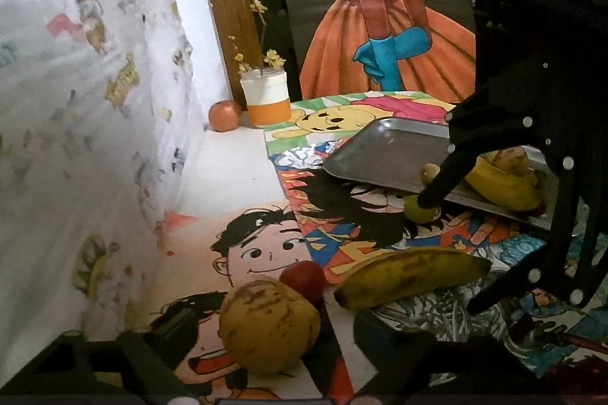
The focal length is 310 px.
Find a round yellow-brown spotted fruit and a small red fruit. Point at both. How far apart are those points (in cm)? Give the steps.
Round yellow-brown spotted fruit: at (269, 328), depth ≈ 14.3 cm
Small red fruit: at (306, 278), depth ≈ 19.3 cm
Difference in the image plane ≈ 2.9 cm
Depth difference = 19.3 - 14.3 = 5.0 cm
Total distance = sqrt(difference in the image plane^2 + depth difference^2) = sqrt(2.9^2 + 5.0^2) = 5.8 cm
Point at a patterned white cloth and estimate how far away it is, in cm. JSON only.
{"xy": [41, 137], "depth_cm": 10.1}
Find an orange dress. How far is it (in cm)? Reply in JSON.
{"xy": [377, 32], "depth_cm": 69.3}
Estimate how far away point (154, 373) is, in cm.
7.4
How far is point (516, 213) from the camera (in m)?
0.218
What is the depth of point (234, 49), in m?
0.528
